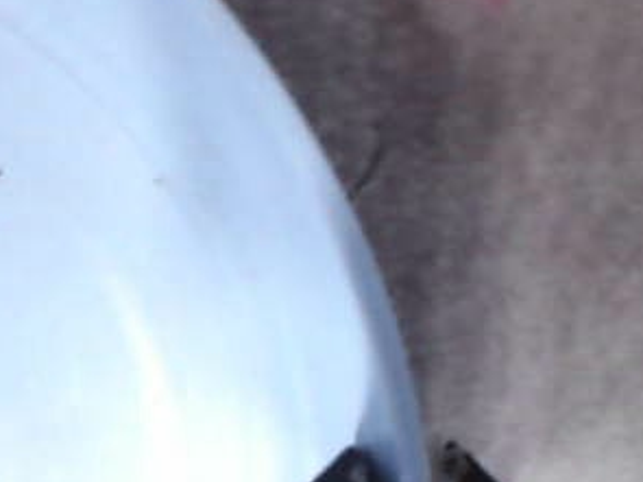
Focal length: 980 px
From where the picture was taken, the spot at pixel (105, 197) is about 14.6 centimetres away.
A string stretched from the spot at pixel (53, 118) to the spot at pixel (369, 101) would measure 4.5 centimetres.
The camera is separated from the spot at pixel (73, 393) by 15.6 centimetres.
The estimated depth of the spot at pixel (369, 101) from the camera is 13.5 centimetres.
From the lens, the spot at pixel (53, 118) is about 14.4 centimetres away.
From where the picture was taken, the spot at pixel (386, 435) is about 12.7 centimetres away.
Along the camera's viewing axis, the spot at pixel (116, 149) is 14.3 centimetres out.
